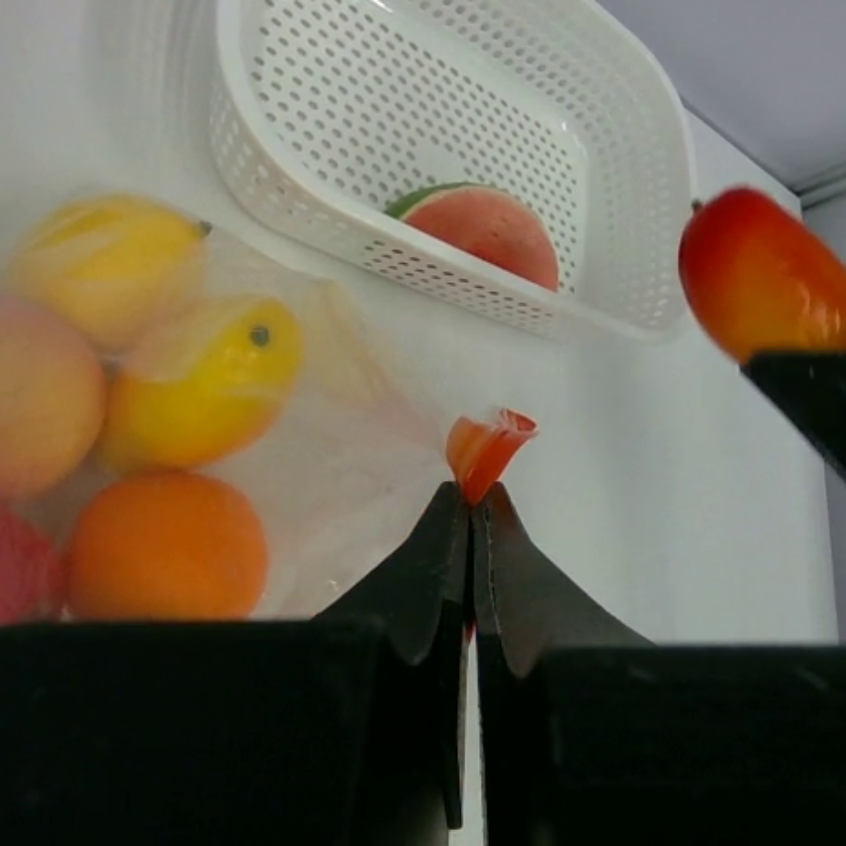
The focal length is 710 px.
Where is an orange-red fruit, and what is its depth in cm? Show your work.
Location: (763, 281)
Opposite edges: (693, 216), (826, 349)
Size in pixels = √((826 - 693)² + (349 - 216)²) = 188 px
Physical size ≈ 8.2 cm
Depth = focal length · physical size / size in pixels = 710 · 8.2 / 188 = 31.0 cm
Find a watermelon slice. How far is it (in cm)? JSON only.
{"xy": [476, 217], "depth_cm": 44.1}
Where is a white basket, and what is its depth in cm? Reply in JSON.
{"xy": [371, 88], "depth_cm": 45.6}
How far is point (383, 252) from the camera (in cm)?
38.5
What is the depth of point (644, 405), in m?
0.582
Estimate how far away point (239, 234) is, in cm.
38.2
